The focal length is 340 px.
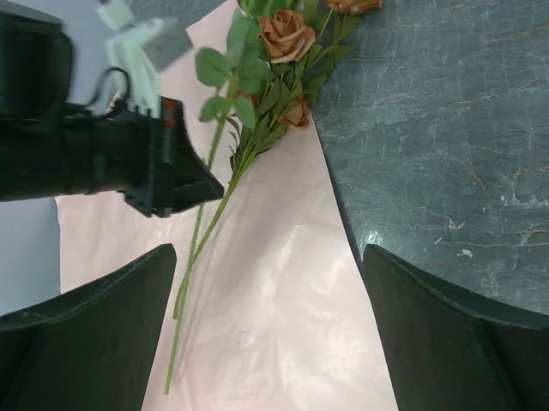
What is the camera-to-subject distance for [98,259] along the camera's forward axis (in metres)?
0.562

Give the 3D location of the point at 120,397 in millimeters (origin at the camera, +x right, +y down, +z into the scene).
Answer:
(-44, 56, 97)

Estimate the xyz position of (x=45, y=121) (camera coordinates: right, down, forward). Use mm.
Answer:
(-140, -53, 204)

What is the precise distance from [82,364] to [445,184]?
0.955 feet

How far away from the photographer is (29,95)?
19.1 centimetres

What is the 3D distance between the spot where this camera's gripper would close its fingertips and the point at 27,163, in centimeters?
16.9

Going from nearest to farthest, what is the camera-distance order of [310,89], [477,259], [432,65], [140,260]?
[140,260] → [477,259] → [432,65] → [310,89]

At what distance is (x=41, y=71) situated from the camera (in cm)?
18.9

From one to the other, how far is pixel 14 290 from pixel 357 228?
66.4cm

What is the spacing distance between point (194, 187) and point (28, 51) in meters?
0.169

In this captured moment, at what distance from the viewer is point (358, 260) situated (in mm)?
322

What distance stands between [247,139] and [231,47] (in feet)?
0.318

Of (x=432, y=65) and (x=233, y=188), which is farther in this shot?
(x=233, y=188)

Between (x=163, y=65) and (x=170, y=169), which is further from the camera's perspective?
(x=170, y=169)

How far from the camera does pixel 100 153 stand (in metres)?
0.239

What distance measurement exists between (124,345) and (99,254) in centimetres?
52.6

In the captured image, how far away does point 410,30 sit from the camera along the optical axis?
1.037 feet

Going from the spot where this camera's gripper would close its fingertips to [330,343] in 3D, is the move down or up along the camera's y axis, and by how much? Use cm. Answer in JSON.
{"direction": "down", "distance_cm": 11.5}

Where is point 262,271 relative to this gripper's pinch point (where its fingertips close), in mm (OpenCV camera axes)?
(-10, 52, 230)

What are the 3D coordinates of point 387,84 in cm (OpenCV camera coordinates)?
(11.1, -11.9, 32.4)

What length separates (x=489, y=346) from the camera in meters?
0.064

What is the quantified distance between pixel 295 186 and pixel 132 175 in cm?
17.0

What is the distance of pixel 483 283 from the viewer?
0.872 ft

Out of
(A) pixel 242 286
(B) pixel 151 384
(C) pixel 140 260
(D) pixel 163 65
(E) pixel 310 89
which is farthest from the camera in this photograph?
(B) pixel 151 384

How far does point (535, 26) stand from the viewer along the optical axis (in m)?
0.263

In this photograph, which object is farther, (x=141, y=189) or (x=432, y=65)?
(x=432, y=65)

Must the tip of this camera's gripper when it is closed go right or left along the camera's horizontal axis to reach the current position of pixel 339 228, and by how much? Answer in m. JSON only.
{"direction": "right", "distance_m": 0.067}
